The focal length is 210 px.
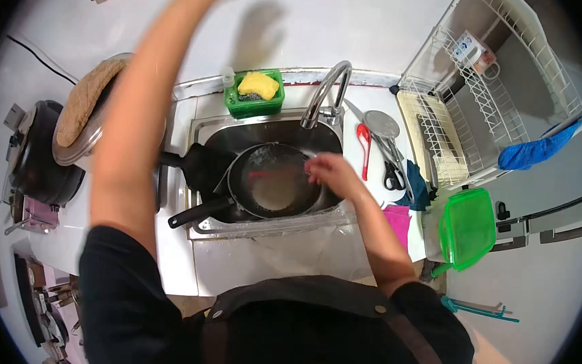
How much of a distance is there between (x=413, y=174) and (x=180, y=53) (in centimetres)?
59.9

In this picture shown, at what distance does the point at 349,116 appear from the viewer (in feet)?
1.912

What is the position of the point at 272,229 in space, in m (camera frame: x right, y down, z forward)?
(-0.045, 0.113, 0.488)

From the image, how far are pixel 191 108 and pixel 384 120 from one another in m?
0.589

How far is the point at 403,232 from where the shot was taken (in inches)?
19.03

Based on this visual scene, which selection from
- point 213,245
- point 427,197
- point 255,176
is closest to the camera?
point 213,245

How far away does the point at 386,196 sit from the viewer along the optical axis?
1.686 feet

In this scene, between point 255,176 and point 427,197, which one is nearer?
point 427,197

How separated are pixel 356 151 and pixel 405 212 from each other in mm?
220

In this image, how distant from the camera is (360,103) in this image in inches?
41.34

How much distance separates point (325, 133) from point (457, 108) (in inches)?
20.50

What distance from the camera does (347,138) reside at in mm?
564

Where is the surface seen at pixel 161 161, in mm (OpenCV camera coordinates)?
(-325, -50, 445)

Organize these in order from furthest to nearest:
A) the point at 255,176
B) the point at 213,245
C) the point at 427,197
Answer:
the point at 255,176
the point at 427,197
the point at 213,245

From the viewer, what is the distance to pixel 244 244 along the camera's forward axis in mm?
467

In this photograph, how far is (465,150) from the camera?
0.524m

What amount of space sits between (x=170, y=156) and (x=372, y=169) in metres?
0.527

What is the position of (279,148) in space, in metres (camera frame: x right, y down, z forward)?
(-0.045, -0.129, 0.792)

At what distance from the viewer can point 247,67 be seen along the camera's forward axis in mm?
513

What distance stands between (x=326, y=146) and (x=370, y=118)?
0.166 m

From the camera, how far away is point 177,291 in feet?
1.362

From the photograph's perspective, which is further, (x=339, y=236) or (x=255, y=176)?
(x=255, y=176)
